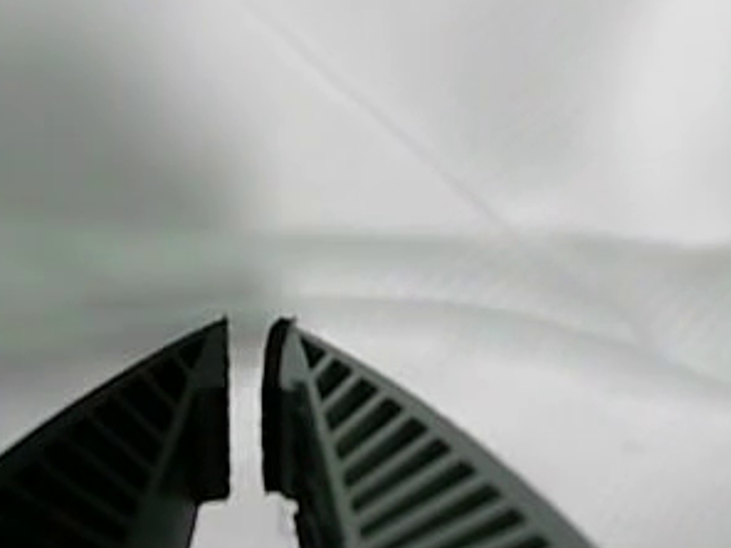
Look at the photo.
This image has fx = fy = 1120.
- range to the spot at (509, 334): 0.15m
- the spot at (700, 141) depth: 0.14m
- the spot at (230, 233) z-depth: 0.14m
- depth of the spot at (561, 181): 0.14m
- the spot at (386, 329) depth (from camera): 0.15m
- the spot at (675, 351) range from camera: 0.15m
